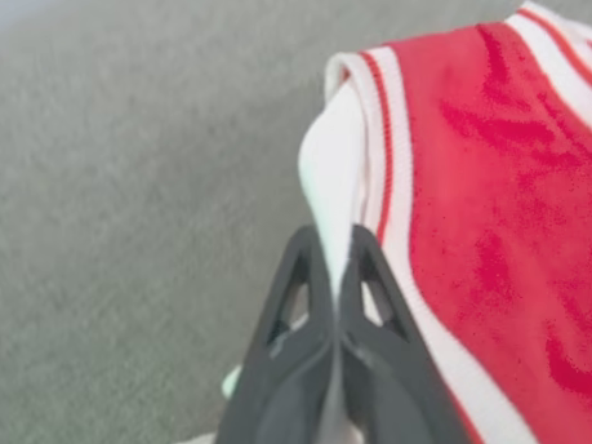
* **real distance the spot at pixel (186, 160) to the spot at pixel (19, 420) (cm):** 8.5
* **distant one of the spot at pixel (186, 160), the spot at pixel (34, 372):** spot at pixel (186, 160)
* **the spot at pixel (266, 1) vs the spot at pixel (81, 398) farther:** spot at pixel (266, 1)
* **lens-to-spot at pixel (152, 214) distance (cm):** 19.6
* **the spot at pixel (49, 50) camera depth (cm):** 21.5
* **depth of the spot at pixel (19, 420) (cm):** 17.2
